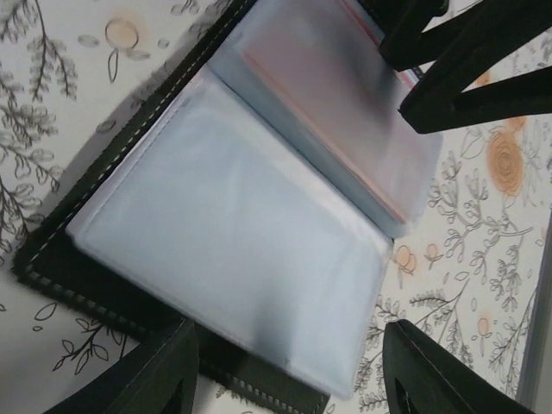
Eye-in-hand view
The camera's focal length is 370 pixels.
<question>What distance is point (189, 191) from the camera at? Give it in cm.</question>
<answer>10.6 cm.</answer>
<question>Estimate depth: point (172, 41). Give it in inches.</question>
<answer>4.5 in.</answer>
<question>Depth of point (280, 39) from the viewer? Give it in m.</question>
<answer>0.123 m.</answer>
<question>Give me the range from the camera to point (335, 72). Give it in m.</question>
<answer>0.134 m.</answer>
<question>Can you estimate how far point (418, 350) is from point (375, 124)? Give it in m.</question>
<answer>0.092 m.</answer>
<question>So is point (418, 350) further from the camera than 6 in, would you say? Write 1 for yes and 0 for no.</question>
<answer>0</answer>
